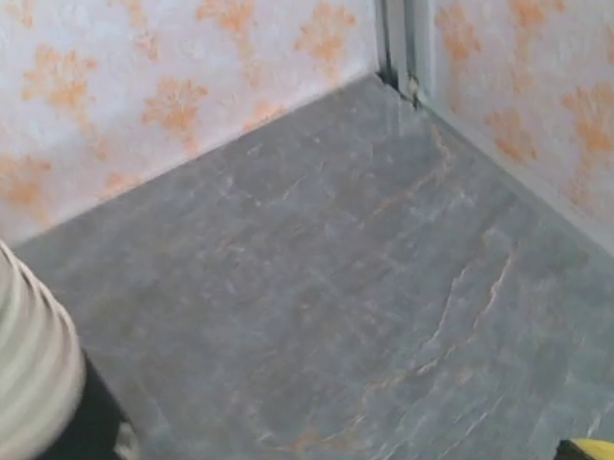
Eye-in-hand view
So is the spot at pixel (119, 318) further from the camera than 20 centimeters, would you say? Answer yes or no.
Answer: Yes
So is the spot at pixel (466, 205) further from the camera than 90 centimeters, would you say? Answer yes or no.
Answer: No
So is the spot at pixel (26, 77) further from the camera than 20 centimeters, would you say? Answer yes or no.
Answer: Yes
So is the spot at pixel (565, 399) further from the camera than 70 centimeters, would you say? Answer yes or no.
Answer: No
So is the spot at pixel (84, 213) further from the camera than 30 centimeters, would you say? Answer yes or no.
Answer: Yes
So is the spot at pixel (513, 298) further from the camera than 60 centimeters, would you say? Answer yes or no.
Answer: No
